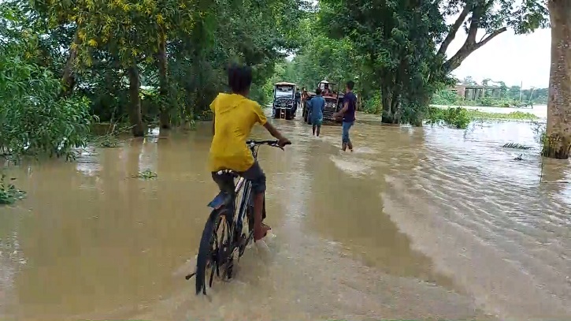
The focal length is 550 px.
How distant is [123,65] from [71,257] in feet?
31.1

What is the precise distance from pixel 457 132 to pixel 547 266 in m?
20.7

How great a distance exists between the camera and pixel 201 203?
301 inches

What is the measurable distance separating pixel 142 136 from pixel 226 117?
13203mm

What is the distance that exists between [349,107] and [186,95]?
8.90 meters

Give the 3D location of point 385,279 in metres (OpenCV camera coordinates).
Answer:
(0.89, 1.06, 4.88)

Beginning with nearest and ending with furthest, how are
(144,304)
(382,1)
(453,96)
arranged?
(144,304)
(382,1)
(453,96)

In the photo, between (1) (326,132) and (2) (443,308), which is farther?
(1) (326,132)

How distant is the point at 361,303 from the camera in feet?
14.1

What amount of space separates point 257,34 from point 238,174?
2450 centimetres

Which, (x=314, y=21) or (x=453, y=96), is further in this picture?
(x=453, y=96)

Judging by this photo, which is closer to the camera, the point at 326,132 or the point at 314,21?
the point at 326,132

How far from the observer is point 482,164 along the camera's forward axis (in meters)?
13.0

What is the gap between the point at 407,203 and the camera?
8.20 meters

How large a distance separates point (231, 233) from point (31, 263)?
190 cm

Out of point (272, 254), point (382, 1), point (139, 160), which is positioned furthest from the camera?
point (382, 1)

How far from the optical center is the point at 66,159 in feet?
35.9

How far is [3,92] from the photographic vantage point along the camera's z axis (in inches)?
295

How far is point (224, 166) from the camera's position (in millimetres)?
4520

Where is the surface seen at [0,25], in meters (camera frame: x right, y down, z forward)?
(-3.94, -1.86, 7.59)

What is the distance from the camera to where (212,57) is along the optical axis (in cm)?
2480

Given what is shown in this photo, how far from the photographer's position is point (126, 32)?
12547 mm

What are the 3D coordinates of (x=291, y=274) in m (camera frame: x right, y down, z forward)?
(0.05, 1.02, 4.91)
